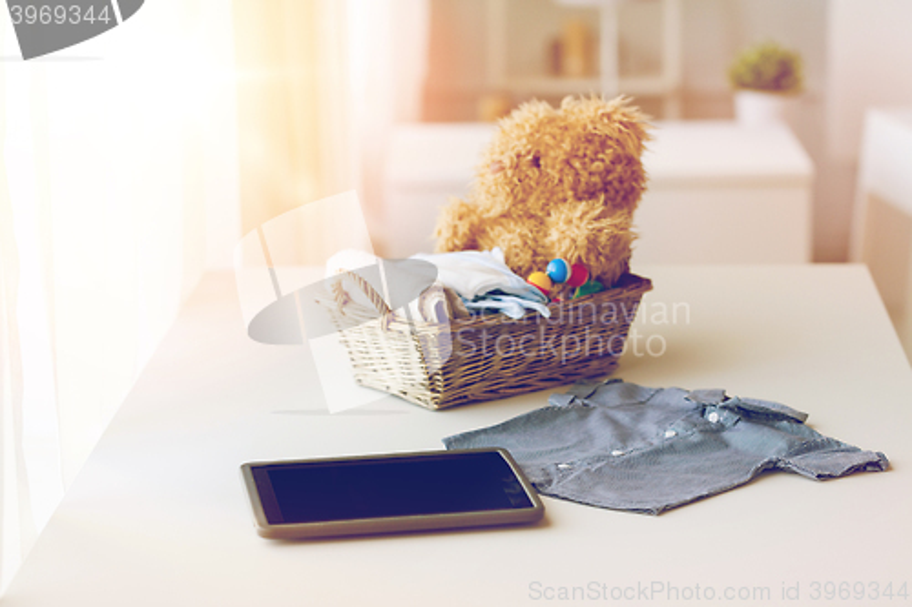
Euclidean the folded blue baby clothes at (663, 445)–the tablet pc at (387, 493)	212 mm
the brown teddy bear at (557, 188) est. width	168 mm
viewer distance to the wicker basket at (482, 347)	1131 mm
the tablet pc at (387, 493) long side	188 mm
